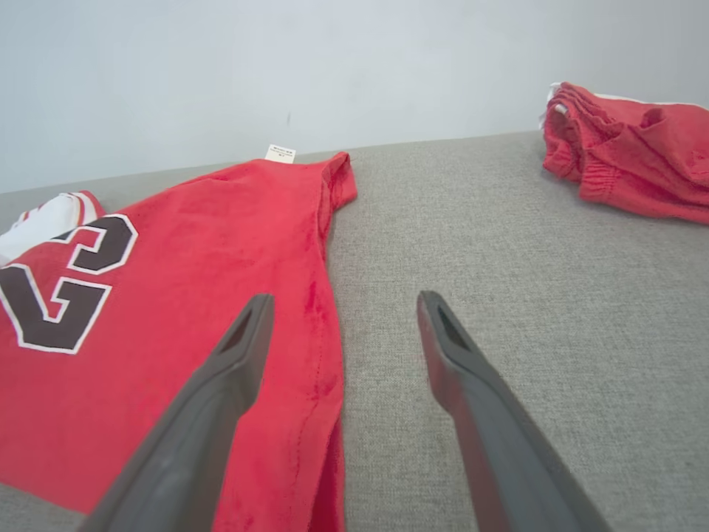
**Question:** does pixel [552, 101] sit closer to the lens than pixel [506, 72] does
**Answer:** yes

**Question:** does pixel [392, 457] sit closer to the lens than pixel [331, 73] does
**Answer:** yes

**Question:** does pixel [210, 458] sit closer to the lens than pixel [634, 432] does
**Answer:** yes

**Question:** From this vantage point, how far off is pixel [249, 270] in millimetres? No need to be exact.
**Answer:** 222 millimetres

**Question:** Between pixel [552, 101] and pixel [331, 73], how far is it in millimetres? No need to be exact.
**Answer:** 322 millimetres

